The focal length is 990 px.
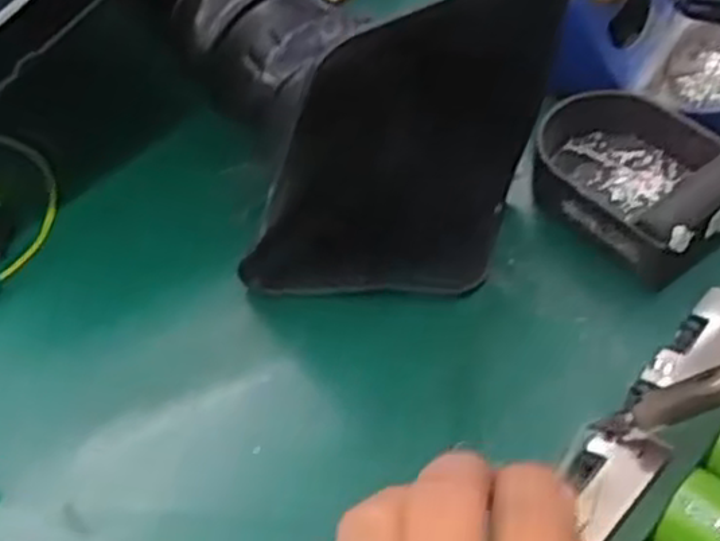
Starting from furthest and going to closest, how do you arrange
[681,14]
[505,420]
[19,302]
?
[681,14] → [19,302] → [505,420]

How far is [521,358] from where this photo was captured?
442 mm

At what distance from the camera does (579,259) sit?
465mm

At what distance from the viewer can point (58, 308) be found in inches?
19.12

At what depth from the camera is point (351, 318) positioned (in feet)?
1.514

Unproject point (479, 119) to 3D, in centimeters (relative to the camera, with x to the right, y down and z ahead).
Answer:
(5.6, -7.1, 45.8)

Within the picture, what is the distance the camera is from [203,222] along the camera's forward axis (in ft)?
1.683

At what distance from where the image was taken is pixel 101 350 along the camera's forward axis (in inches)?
18.73

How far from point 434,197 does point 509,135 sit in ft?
0.165

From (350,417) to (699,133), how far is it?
22.0 cm

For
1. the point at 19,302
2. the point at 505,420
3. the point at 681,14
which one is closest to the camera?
the point at 505,420

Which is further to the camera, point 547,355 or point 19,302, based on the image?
point 19,302

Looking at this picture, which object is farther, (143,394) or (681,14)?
(681,14)

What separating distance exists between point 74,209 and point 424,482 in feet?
1.070

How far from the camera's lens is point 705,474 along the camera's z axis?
0.321 meters

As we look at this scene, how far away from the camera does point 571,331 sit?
0.442 meters

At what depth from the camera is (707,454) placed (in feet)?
1.081

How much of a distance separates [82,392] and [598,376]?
0.773 ft

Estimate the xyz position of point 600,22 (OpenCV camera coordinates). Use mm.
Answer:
(126, -130, 510)

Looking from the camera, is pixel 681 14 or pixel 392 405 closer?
pixel 392 405

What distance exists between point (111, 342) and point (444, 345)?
0.161 metres

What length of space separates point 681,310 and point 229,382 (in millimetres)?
210

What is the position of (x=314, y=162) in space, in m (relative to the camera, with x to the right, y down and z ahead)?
(-0.022, -0.051, 0.464)
